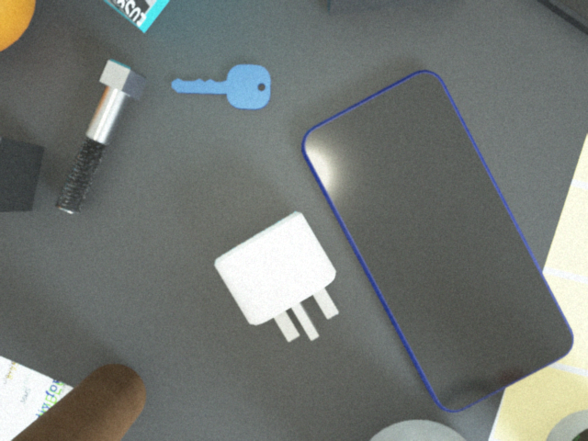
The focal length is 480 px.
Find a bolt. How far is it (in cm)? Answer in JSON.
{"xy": [100, 130], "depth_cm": 22.2}
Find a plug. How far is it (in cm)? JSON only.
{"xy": [279, 276], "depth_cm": 20.6}
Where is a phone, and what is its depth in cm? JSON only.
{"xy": [437, 241], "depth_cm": 23.0}
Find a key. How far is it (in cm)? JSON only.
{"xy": [234, 87], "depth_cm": 23.3}
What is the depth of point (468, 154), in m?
0.228
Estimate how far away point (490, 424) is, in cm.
24.1
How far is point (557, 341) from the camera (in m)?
0.231
